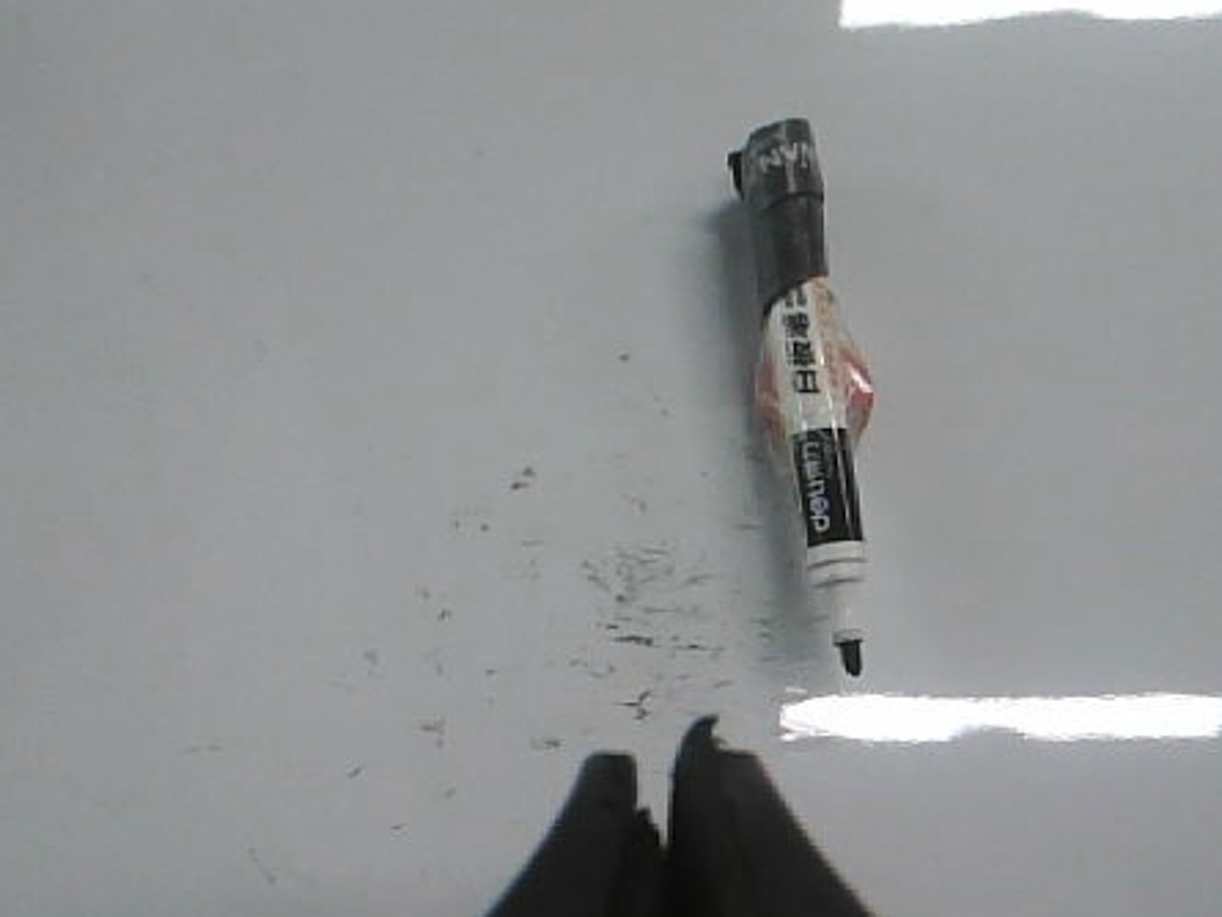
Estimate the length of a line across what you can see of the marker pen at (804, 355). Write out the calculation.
Actual size ≈ 11.6 cm
Edges: (752, 136), (859, 585)
Size in the image = √((859 − 752)² + (585 − 136)²) = 462 px
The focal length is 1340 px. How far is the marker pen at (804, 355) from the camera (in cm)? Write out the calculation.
Depth = focal length × actual size / size in the image = 1340 × 11.6 / 462 = 33.6 cm
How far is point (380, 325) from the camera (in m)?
0.35
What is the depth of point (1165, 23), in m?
0.36
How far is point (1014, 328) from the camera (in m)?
0.35
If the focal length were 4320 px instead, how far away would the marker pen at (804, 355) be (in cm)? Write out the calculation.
Depth = focal length × actual size / size in the image = 4320 × 11.6 / 462 = 108.5 cm
